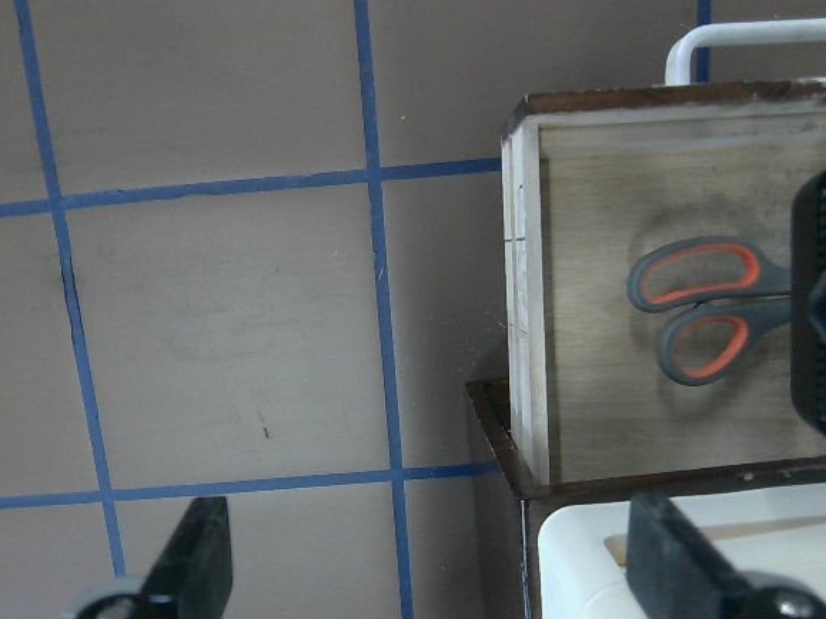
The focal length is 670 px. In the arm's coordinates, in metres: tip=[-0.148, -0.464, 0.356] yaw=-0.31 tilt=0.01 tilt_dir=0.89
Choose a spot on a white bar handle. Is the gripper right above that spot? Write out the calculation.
White bar handle: pixel (792, 29)
Spot straight below the gripper: (404, 300)
Gap right in the image ≈ 0.197 m
Gap up in the image ≈ 0.155 m
Image right, in the arm's axes = (cos(yaw), sin(yaw)) = (cos(-0.31), sin(-0.31)) = (0.952, -0.305)
Image up, in the arm's axes = (-sin(yaw), cos(yaw)) = (0.305, 0.952)
Move = gap right · image right + gap up · image up = 0.197 · (0.952, -0.305) + 0.155 · (0.305, 0.952) = (0.235, 0.087) m
Goal = tip + move = (-0.148, -0.464) + (0.235, 0.087) = (0.087, -0.377) m
Length of the move = √(0.235² + 0.087²) = 0.251 m
Lined up (within 0.02 m)? 0.251 ≥ 0.02, so no
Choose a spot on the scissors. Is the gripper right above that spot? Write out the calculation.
Scissors: pixel (763, 284)
Spot straight below the gripper: (404, 300)
Gap right in the image ≈ 0.202 m
Gap up in the image ≈ 0.023 m
Image right, in the arm's axes = (cos(yaw), sin(yaw)) = (cos(-0.31), sin(-0.31)) = (0.952, -0.305)
Image up, in the arm's axes = (-sin(yaw), cos(yaw)) = (0.305, 0.952)
Move = gap right · image right + gap up · image up = 0.202 · (0.952, -0.305) + 0.023 · (0.305, 0.952) = (0.199, -0.040) m
Goal = tip + move = (-0.148, -0.464) + (0.199, -0.040) = (0.051, -0.504) m
Length of the move = √(0.199² + (-0.040)²) = 0.203 m
Lined up (within 0.02 m)? 0.203 ≥ 0.02, so no
